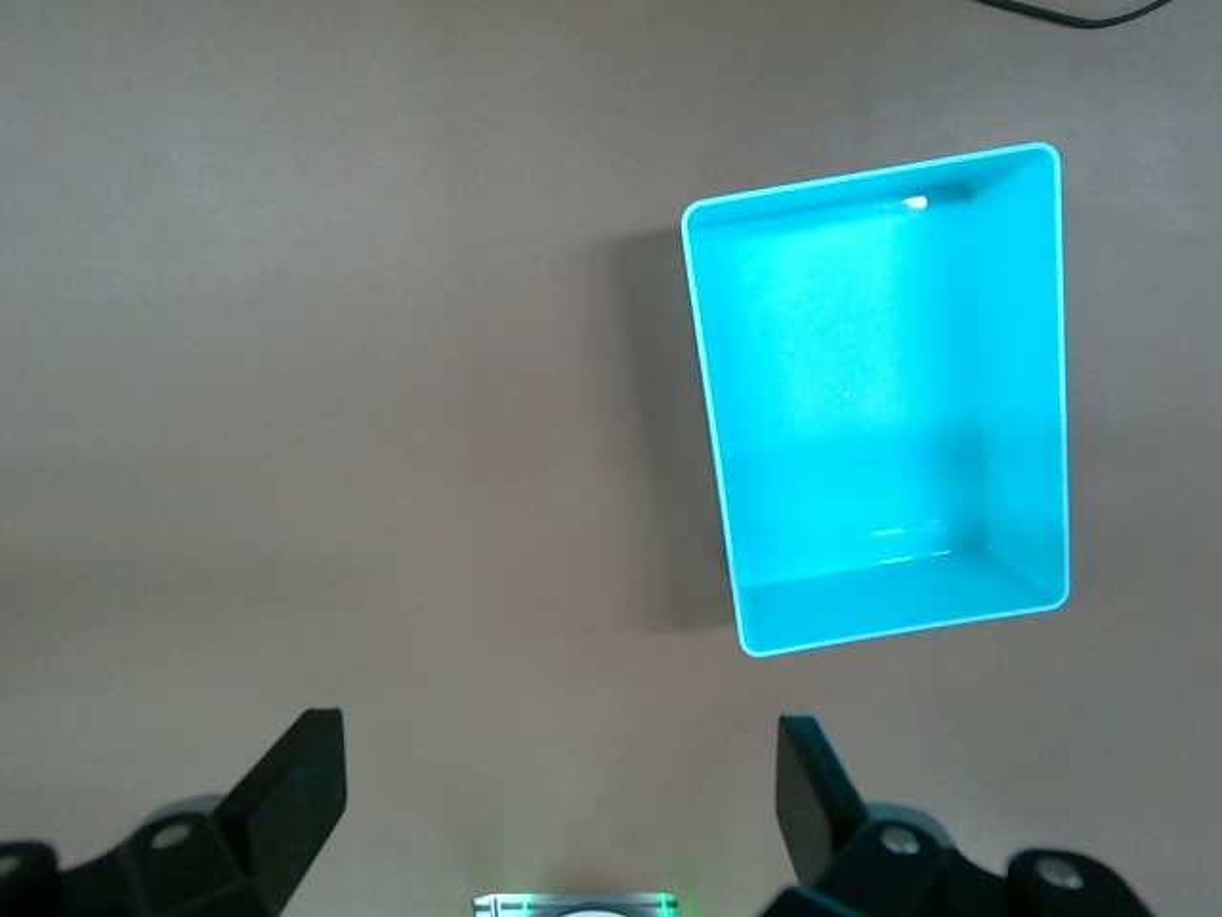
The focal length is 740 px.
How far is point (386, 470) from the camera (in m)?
0.609
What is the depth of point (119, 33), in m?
0.535
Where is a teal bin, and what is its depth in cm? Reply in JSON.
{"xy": [881, 310], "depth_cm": 57.9}
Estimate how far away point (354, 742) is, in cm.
66.5
